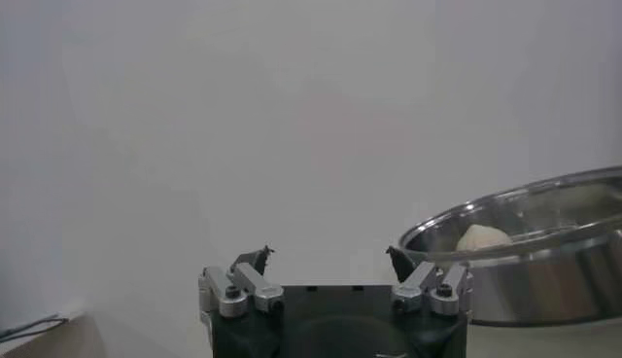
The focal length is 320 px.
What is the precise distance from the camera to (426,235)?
1.543 ft

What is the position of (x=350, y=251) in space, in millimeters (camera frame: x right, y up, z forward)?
(85, -160, 720)

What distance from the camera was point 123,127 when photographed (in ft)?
2.254

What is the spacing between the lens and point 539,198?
0.456 meters

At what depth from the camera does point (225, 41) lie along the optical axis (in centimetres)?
70.0

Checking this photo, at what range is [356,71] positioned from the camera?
0.724 m

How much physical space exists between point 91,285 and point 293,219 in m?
0.458

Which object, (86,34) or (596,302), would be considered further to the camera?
(86,34)

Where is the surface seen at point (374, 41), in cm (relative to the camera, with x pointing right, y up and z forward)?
(14.1, 31.7, 72.6)

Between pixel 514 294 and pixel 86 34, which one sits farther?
pixel 86 34

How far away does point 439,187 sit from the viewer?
73.4 cm

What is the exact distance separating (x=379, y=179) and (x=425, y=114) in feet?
0.606

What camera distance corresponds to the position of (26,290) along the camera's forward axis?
0.681 metres

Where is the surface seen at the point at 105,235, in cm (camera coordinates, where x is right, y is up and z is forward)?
(-45.0, -12.0, 68.7)

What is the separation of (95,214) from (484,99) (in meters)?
0.913

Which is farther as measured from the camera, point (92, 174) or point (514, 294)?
point (92, 174)

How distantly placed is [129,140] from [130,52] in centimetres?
19.1

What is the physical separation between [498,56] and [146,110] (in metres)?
0.814

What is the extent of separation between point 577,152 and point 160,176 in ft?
3.172

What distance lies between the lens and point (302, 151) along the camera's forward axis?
0.715 m

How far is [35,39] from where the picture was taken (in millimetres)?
673
